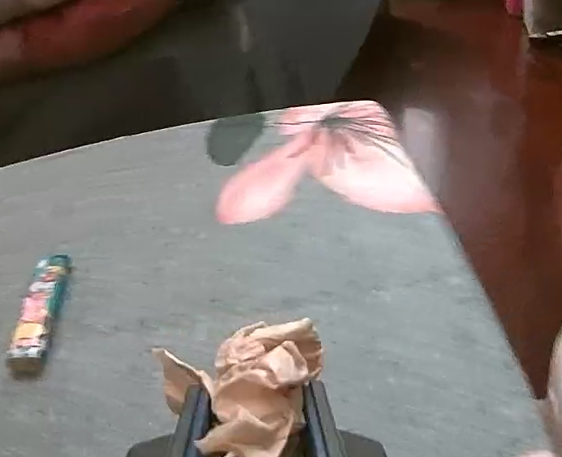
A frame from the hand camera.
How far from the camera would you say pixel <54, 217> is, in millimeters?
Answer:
336 millimeters.
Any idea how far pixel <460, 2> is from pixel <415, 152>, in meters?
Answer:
1.499 meters.
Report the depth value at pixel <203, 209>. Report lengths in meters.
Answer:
0.318 meters.
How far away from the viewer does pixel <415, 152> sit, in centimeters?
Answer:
130.3 centimeters.
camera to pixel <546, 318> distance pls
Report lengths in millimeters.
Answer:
858 millimeters.
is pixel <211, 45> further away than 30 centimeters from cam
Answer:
Yes.
